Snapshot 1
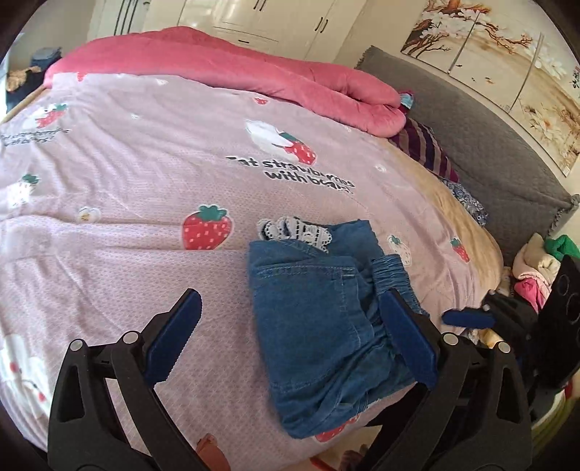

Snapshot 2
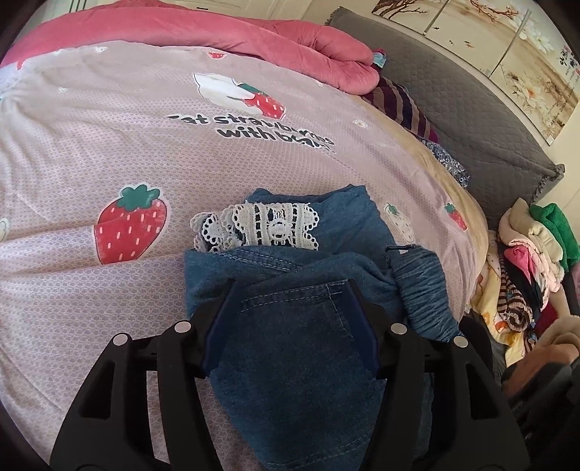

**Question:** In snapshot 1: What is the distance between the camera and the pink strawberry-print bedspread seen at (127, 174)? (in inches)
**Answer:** 9.1 in

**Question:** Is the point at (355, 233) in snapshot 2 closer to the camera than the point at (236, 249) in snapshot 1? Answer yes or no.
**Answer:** yes

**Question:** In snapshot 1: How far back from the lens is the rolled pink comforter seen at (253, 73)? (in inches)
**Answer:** 21.7 in

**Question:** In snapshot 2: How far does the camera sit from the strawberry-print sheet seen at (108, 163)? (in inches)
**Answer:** 5.6 in

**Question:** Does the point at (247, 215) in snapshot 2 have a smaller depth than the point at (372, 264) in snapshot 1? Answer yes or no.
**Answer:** yes

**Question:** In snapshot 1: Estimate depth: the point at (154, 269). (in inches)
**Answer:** 7.1 in

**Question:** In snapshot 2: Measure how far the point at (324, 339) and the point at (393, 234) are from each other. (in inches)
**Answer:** 7.3 in

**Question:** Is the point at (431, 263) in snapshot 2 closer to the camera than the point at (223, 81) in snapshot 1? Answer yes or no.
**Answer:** yes

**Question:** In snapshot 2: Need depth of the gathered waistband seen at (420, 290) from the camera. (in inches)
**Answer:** 4.5 in

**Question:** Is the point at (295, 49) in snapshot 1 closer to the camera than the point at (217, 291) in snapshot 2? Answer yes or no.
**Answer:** no

